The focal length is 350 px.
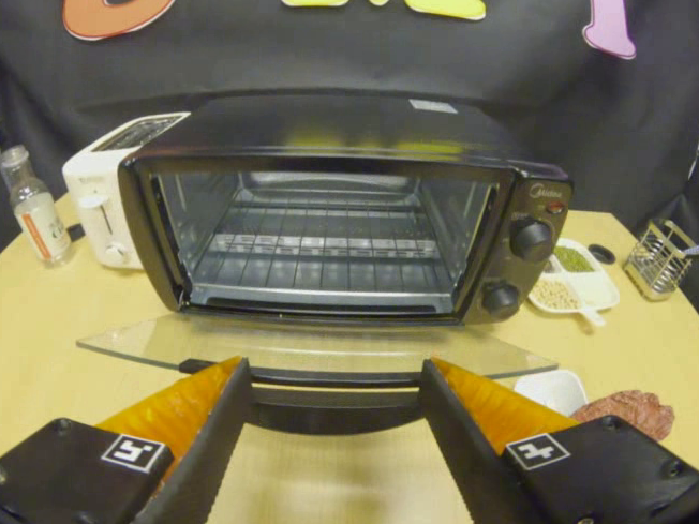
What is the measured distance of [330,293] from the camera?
315 mm

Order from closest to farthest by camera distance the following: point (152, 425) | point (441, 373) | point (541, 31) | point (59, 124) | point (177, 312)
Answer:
point (152, 425), point (441, 373), point (177, 312), point (541, 31), point (59, 124)

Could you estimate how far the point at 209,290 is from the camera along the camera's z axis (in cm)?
30.4

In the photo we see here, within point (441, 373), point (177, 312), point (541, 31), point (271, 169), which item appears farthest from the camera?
point (541, 31)

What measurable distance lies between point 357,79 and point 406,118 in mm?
265

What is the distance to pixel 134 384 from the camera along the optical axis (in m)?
0.254

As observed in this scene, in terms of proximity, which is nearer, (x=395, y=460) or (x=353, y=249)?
(x=395, y=460)

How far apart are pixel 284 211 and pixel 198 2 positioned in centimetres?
43.9

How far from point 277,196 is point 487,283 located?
0.293 metres

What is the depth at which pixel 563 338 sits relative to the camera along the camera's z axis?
321 millimetres

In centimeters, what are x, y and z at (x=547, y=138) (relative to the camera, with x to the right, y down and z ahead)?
(39.1, -26.5, 55.2)

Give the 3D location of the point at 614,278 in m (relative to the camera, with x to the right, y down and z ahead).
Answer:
(0.395, 0.039, 0.400)

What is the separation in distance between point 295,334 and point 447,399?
224 millimetres

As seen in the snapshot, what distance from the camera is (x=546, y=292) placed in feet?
1.197

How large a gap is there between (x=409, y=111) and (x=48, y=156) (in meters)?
0.736

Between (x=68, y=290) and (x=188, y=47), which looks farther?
(x=188, y=47)

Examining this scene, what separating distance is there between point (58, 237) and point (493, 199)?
1.690ft

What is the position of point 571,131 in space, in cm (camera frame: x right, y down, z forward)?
(45.5, -28.8, 54.0)

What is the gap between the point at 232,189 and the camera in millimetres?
401

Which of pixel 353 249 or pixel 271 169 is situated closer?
pixel 271 169

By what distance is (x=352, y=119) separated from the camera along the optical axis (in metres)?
0.270

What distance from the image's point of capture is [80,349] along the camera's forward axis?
268 millimetres

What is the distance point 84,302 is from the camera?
0.321 meters
